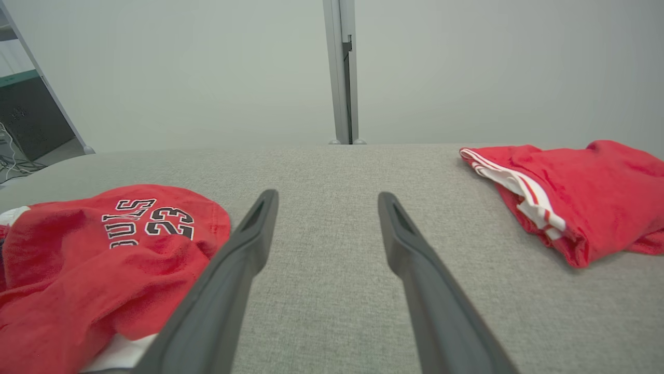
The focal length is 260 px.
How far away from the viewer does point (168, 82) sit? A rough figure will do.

740 mm

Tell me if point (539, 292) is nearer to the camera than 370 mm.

yep

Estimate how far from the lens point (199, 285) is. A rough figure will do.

66 mm

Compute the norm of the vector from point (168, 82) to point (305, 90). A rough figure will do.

420 mm

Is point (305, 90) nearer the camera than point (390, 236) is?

nope

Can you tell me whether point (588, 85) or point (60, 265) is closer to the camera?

point (60, 265)

